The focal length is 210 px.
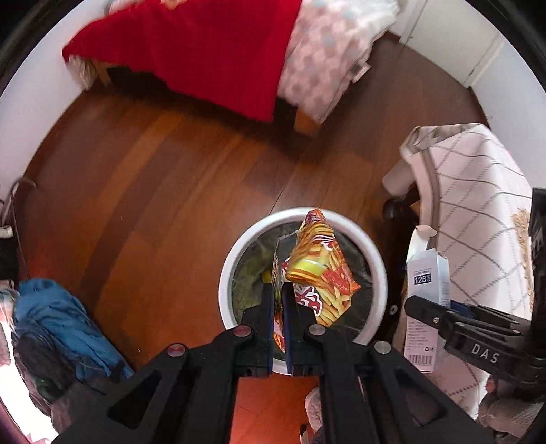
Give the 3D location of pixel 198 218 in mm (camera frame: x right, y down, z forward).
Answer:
(-213, -11, 578)

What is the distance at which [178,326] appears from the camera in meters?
0.481

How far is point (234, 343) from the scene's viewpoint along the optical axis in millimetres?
67

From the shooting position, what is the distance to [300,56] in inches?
14.58

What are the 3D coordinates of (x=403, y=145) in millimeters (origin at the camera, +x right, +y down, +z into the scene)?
(318, -191, 424)

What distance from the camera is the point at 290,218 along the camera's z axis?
308 mm

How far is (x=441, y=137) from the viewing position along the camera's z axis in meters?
0.324

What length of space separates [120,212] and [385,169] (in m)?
0.928

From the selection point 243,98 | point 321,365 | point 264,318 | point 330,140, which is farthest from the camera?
point 330,140

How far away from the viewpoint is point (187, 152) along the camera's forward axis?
646 mm

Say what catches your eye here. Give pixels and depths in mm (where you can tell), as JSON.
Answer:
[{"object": "white checked cloth", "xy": [479, 205]}, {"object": "carton", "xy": [426, 274], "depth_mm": 140}, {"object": "white round bin", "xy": [231, 260], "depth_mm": 281}, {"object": "red blanket", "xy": [210, 50]}, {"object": "wooden floor", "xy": [151, 189], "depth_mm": 599}]

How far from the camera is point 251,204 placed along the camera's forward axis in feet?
1.961

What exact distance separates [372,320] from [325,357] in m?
0.262

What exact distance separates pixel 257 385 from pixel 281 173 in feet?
2.026

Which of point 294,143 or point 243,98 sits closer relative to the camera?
point 243,98

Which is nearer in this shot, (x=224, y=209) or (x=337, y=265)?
(x=337, y=265)

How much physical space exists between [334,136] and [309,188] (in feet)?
0.817

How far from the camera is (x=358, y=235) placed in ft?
0.969
